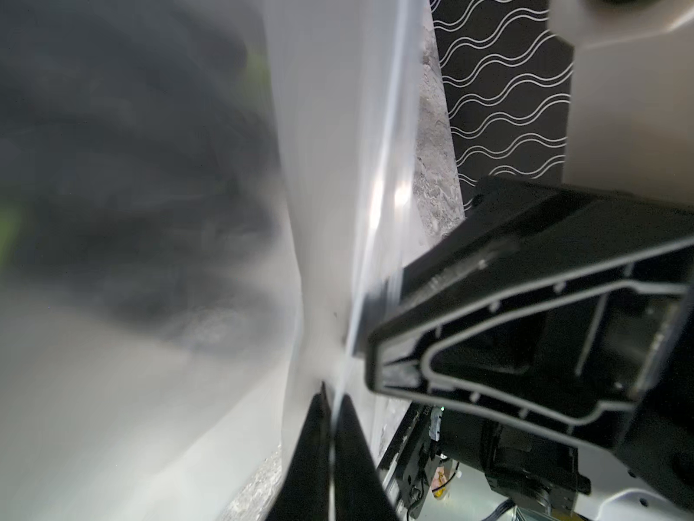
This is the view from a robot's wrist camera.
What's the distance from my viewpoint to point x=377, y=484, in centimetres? Maybe 6.3 centimetres.
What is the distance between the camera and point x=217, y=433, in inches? About 6.7 inches from the camera.
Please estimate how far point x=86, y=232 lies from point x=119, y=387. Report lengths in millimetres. Around 68 millimetres.
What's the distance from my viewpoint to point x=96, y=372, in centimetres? Roughly 12.5 centimetres.
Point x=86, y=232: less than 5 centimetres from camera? no
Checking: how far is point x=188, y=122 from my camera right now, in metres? 0.151 metres, roughly.
